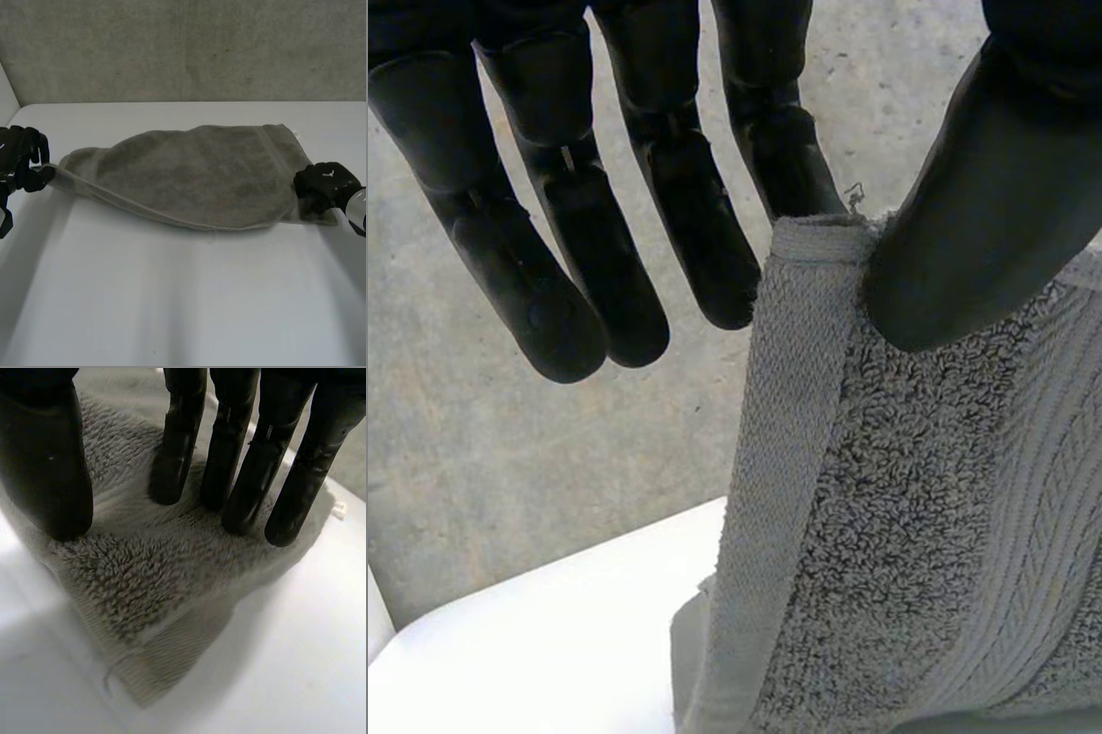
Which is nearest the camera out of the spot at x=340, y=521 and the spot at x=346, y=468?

That's the spot at x=340, y=521.

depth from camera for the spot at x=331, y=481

Estimated at 51.7 cm.

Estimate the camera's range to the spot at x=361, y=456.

Its depth is about 49.2 cm.

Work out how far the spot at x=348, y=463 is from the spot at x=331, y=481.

4.0 cm

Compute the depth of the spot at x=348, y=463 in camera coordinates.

50.5 cm from the camera.

